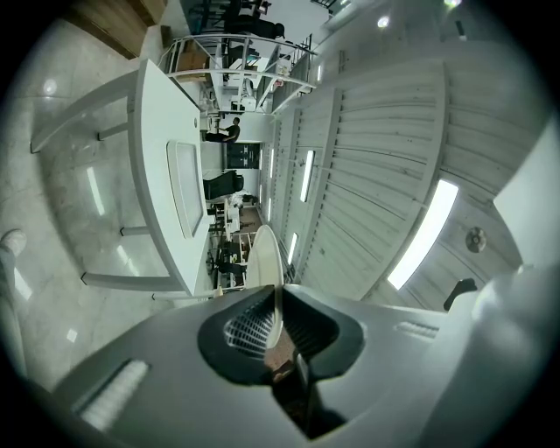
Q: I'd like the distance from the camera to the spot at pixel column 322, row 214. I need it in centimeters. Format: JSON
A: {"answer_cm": 236}
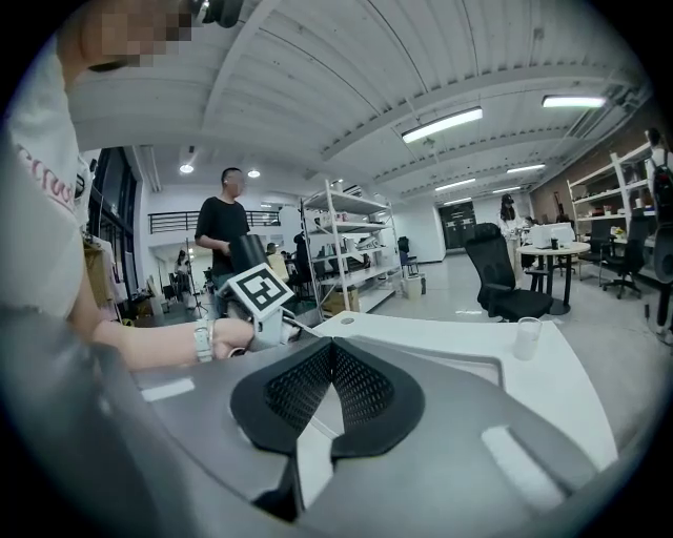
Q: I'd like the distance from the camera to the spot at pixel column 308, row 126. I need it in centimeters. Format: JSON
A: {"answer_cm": 144}
